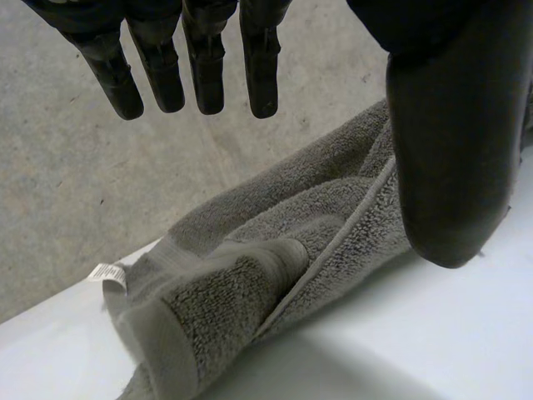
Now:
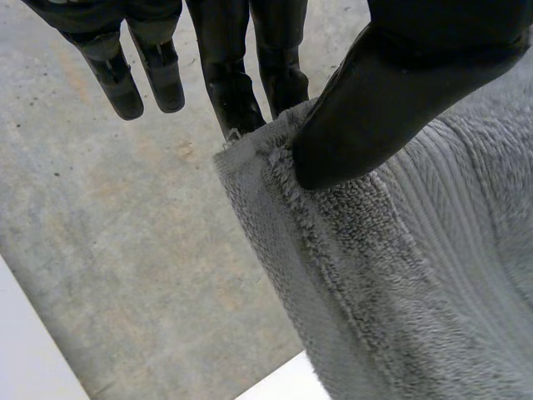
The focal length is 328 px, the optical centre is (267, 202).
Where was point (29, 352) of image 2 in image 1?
out of view
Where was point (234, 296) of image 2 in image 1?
[25, 199]
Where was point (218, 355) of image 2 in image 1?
out of view
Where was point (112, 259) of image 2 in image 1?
out of view
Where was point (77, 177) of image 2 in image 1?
out of view
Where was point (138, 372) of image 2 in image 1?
out of view
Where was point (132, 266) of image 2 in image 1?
out of view
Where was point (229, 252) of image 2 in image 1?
[19, 148]
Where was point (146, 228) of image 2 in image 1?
out of view
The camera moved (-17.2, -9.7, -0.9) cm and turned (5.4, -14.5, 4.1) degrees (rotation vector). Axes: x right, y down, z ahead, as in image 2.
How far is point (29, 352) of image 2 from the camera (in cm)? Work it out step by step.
Match in image 1: out of view, so can't triangulate
Depth ≈ 47.4 cm
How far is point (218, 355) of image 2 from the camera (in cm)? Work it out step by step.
Match in image 1: out of view, so can't triangulate
Depth ≈ 55.6 cm
